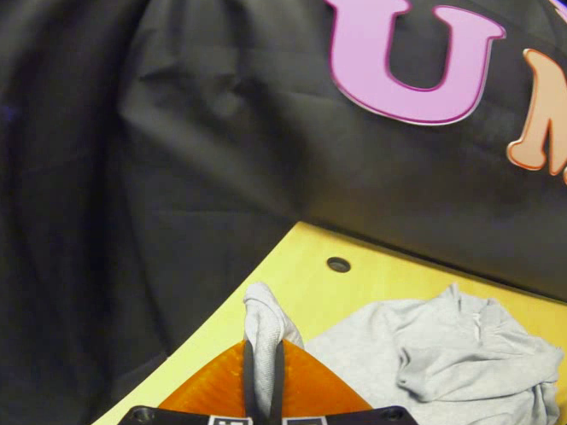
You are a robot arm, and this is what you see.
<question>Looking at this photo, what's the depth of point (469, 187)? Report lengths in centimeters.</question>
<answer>approximately 46.4 centimeters</answer>
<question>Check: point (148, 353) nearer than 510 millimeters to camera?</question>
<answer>nope</answer>
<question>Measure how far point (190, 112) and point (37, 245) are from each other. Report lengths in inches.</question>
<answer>approximately 16.3 inches</answer>
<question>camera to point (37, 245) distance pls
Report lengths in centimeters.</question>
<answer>approximately 31.9 centimeters</answer>
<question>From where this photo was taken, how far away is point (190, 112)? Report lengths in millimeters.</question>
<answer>approximately 505 millimeters</answer>
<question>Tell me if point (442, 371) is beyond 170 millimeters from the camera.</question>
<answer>yep</answer>
